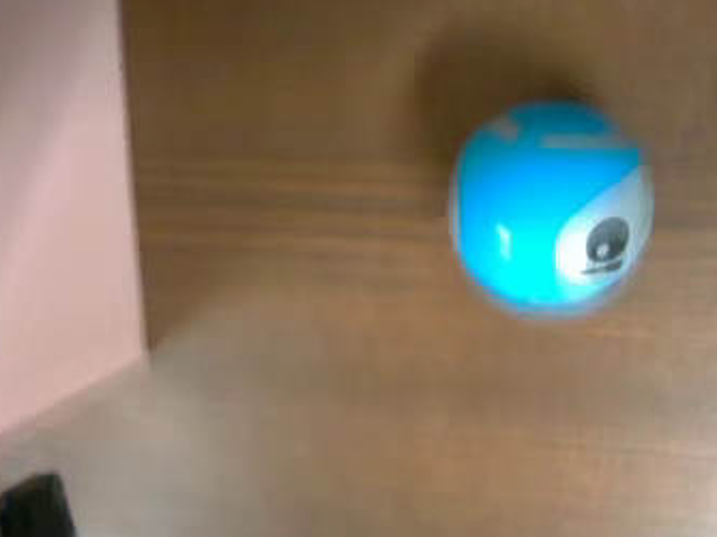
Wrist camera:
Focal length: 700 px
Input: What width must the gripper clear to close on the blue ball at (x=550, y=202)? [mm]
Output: 55 mm
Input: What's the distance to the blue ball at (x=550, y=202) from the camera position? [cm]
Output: 18.1 cm
